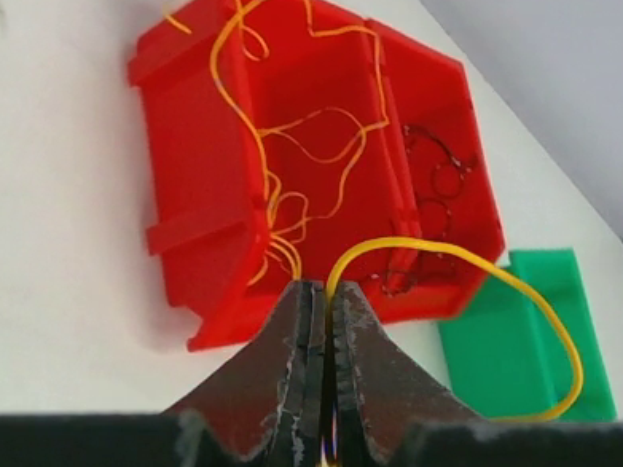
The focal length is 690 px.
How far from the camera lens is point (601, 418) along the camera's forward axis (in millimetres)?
563

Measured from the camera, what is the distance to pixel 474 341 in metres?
0.508

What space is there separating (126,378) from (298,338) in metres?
0.233

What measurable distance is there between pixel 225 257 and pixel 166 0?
0.178 m

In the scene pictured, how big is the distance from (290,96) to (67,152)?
144 millimetres

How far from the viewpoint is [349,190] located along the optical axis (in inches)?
15.55

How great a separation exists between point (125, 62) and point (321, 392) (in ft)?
1.009

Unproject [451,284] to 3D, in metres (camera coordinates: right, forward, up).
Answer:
(0.096, 0.473, -0.035)

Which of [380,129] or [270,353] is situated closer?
[270,353]

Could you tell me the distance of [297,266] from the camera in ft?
1.323

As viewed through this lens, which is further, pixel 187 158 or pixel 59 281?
pixel 187 158

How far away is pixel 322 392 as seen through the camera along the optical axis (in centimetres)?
10.0

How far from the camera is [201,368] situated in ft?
1.151

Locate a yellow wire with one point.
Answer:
[450,251]

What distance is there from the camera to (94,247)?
0.323 meters

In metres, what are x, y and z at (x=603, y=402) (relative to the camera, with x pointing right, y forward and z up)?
(0.234, 0.547, -0.135)

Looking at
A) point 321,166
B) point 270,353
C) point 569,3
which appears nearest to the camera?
point 270,353

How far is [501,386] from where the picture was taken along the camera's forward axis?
1.619 ft
